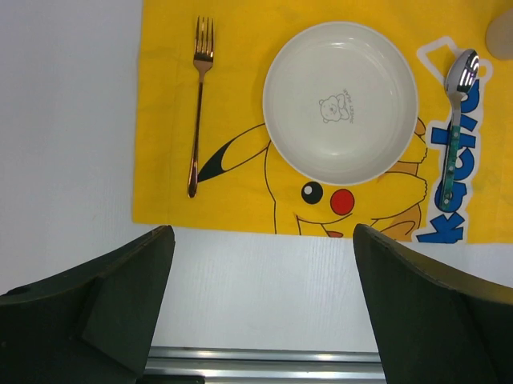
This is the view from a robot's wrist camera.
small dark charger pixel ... not in this picture
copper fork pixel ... column 203, row 62
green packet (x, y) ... not visible
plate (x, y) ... column 341, row 102
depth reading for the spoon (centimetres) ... 42.2
